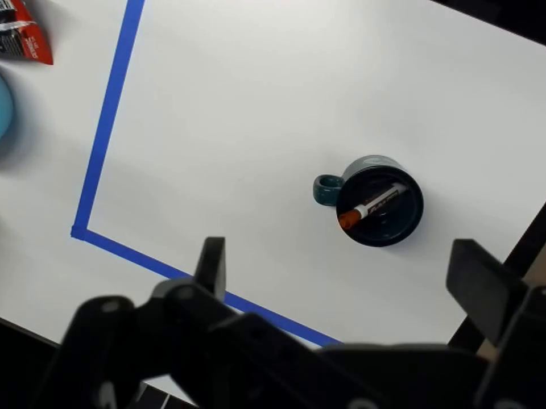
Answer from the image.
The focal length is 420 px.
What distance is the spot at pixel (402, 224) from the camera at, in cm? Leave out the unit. 53.5
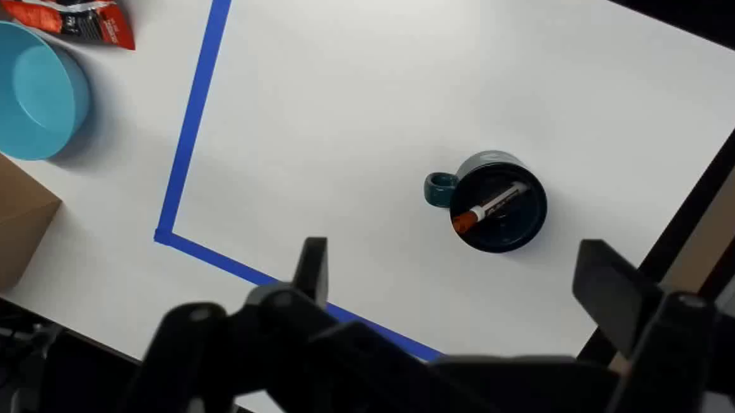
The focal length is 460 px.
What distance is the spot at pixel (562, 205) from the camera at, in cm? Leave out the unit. 58.1
